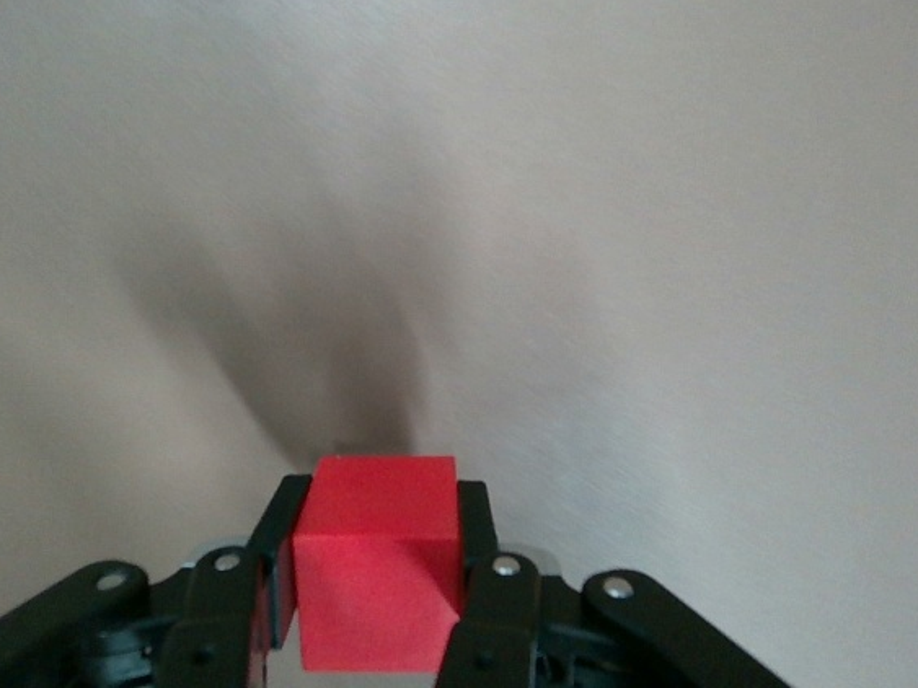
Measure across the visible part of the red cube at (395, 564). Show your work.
Actual span ≈ 3.4 cm
Opposite edges: (295, 564), (460, 564)
Span in pixels = 460 − 295 = 165 px
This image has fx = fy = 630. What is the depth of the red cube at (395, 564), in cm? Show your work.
Depth = focal length × actual span / span in pixels = 630 × 3.4 / 165 = 13.0 cm
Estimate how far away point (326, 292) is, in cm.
18.2
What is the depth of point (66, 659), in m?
0.10
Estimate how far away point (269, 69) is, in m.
0.17
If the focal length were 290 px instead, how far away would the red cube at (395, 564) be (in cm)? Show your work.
Depth = focal length × actual span / span in pixels = 290 × 3.4 / 165 = 6.0 cm
